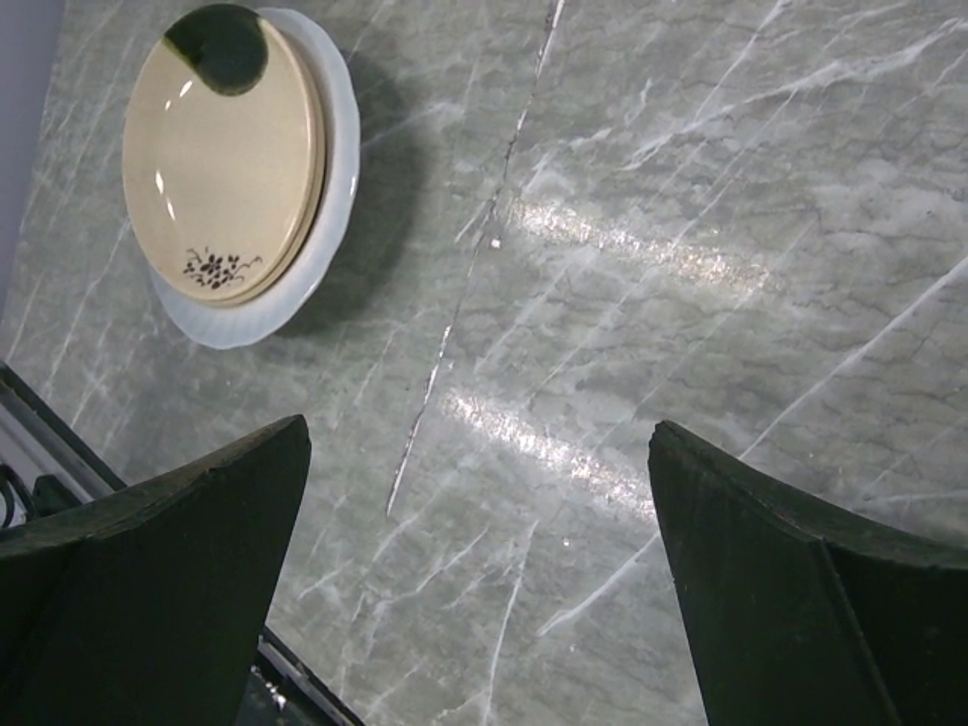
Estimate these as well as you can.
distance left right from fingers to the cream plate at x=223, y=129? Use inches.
left 5.8 in

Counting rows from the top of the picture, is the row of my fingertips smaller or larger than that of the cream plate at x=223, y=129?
larger

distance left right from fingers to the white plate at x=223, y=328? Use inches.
left 5.6 in

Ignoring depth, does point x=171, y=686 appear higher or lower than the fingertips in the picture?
lower

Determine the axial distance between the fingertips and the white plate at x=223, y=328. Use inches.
about 5.3 in

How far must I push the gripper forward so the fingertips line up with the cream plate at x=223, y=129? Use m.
about 0.223 m

